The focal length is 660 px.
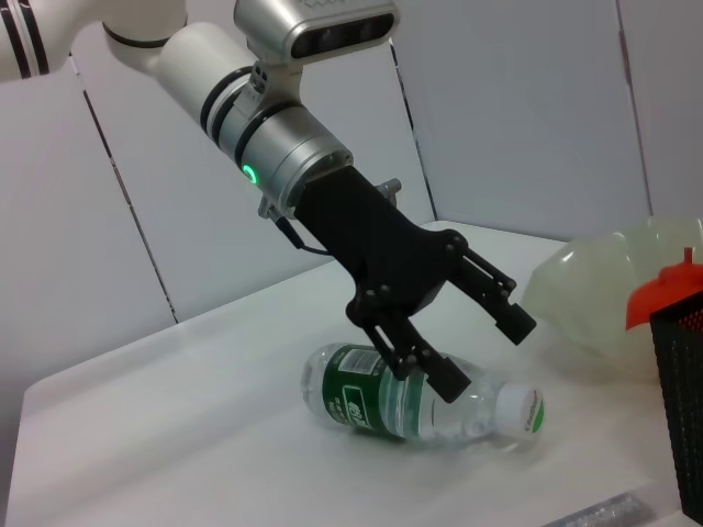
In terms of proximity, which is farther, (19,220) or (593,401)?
(19,220)

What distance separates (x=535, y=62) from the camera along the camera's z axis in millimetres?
686

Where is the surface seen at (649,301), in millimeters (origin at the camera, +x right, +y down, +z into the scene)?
(193, 24, 445)

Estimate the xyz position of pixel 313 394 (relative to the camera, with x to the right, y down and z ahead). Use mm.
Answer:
(-33, 94, 483)

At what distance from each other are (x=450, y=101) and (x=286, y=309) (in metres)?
0.336

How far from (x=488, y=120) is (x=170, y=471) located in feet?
1.729

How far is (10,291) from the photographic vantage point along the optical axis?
80.1cm

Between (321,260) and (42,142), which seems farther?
(321,260)

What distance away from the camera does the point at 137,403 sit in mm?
655

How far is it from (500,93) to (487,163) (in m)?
0.099

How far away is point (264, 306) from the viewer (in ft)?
2.716

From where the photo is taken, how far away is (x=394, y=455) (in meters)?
0.447

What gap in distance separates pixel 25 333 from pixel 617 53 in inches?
28.45

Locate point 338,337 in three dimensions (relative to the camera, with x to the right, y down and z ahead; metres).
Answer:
(-0.020, 0.073, 0.667)

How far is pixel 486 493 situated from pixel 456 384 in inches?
3.11

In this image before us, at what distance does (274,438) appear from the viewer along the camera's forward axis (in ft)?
1.685

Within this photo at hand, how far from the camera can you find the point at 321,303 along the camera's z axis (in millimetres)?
781

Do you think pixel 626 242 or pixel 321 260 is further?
pixel 321 260

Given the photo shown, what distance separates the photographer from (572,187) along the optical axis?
0.708 m

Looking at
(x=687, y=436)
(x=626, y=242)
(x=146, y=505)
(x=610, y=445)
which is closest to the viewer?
(x=687, y=436)

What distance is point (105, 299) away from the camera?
33.19 inches

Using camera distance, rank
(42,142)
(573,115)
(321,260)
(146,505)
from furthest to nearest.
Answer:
1. (321,260)
2. (42,142)
3. (573,115)
4. (146,505)

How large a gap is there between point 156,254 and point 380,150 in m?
0.337
